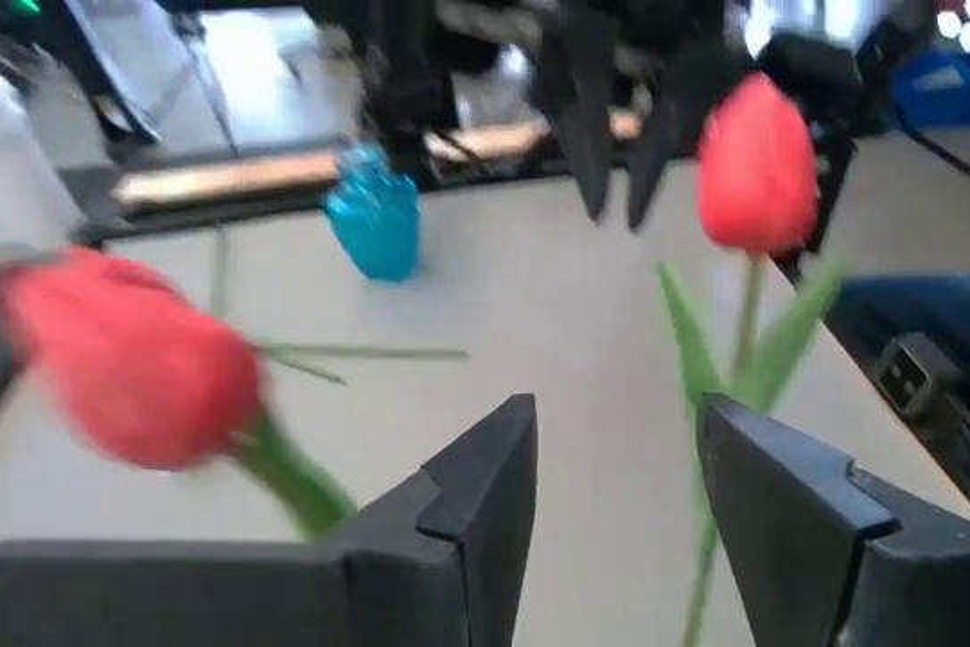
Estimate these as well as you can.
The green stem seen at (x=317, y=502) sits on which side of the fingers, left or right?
left
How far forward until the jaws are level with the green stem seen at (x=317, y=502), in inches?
around 0.4 inches
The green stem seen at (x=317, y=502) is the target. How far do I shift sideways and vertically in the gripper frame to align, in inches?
left by 2.5 inches, down by 1.0 inches
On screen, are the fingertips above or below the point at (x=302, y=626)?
above
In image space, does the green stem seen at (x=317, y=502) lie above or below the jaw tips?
below
